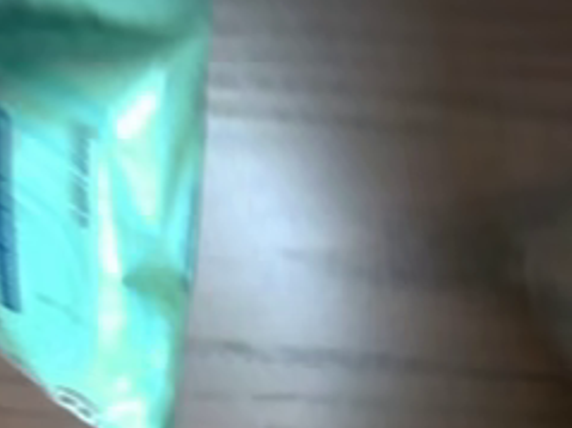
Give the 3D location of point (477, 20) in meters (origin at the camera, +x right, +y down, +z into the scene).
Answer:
(0.042, -0.045, 0.192)

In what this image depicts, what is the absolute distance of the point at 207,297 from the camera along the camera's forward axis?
0.730 feet

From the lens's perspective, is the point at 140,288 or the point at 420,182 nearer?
the point at 140,288

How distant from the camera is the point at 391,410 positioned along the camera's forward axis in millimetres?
250

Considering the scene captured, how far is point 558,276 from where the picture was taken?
231mm

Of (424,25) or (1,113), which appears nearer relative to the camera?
(1,113)

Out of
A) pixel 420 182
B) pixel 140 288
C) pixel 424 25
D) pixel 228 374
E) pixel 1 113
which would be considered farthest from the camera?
pixel 228 374

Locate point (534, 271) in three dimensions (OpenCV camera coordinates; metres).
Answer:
(0.064, 0.015, 0.230)

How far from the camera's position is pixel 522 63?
199 mm

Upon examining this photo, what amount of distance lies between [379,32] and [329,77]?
0.01 meters

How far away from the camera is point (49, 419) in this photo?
0.24 meters

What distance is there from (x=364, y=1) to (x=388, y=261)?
0.238ft

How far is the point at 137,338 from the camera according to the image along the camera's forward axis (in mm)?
172

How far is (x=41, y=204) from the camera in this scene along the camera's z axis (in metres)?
0.15

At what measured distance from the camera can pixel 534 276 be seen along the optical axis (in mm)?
230

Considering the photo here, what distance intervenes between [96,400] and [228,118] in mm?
76

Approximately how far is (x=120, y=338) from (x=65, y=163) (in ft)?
0.15

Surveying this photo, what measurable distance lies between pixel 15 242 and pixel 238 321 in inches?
3.49

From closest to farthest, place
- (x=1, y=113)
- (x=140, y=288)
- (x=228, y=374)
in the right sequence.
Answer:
(x=1, y=113) < (x=140, y=288) < (x=228, y=374)

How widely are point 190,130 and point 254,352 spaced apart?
0.10 metres

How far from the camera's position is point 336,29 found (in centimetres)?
18.9

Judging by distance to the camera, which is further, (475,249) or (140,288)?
(475,249)

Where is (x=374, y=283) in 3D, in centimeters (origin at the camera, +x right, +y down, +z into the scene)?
(2.3, 1.9, 22.6)
